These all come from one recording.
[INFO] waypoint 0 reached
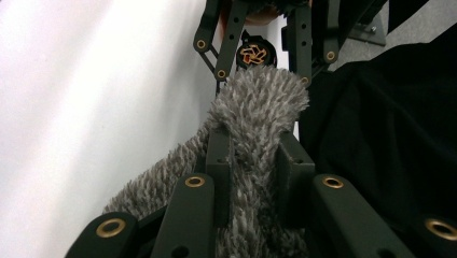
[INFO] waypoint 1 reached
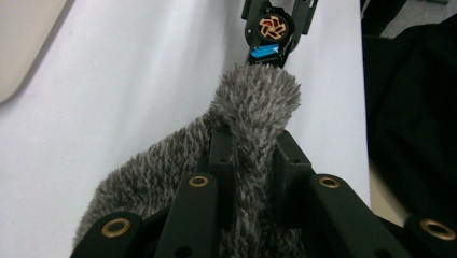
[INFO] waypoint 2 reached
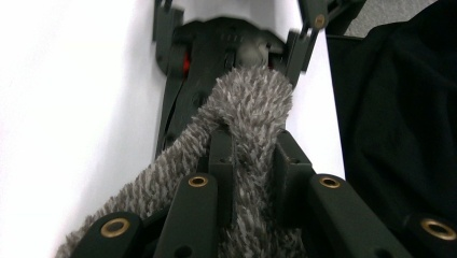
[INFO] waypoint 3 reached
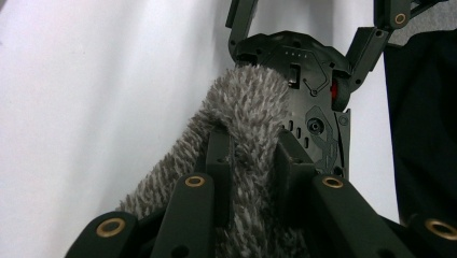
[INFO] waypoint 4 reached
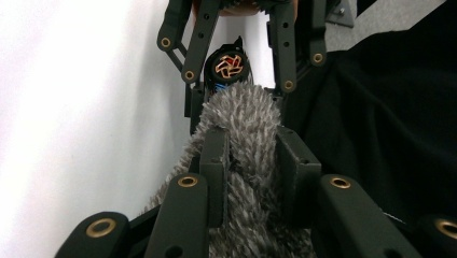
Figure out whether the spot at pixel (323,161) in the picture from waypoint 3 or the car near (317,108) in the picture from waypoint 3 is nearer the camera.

spot at pixel (323,161) in the picture from waypoint 3

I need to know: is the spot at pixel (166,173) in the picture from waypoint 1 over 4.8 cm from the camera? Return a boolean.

true

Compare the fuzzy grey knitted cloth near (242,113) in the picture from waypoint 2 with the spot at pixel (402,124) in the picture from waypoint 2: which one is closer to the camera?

fuzzy grey knitted cloth near (242,113) in the picture from waypoint 2

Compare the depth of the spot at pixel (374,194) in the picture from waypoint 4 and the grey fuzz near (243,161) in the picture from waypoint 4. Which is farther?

spot at pixel (374,194) in the picture from waypoint 4

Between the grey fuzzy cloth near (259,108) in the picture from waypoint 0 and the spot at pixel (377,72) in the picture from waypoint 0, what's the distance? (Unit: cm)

32.3

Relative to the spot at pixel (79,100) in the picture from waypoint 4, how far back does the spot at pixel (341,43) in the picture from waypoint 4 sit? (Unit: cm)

98.2

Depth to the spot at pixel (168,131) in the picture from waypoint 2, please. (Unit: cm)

13.0

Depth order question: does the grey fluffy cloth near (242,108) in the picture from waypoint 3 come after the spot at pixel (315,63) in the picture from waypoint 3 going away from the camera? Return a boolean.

false

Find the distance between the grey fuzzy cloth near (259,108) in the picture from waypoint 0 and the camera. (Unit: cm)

9.4

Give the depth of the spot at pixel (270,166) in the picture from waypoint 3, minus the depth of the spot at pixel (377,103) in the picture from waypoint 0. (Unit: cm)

-20.1

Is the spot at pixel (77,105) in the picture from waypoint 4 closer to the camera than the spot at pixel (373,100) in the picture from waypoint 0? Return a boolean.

true

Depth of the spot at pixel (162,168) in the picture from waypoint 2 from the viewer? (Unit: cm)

9.4

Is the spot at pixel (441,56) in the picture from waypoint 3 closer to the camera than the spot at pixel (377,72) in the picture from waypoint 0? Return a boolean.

true

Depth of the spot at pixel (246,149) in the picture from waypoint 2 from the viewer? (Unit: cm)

8.7

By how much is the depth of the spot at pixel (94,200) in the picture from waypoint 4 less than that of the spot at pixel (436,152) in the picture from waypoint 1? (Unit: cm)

9.6

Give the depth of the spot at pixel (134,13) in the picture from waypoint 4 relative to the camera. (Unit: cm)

21.1

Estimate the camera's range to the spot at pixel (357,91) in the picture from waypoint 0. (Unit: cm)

31.7

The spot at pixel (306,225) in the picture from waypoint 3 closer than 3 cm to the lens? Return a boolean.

false

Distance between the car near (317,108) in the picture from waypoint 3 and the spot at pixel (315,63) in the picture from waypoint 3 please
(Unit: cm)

2.9

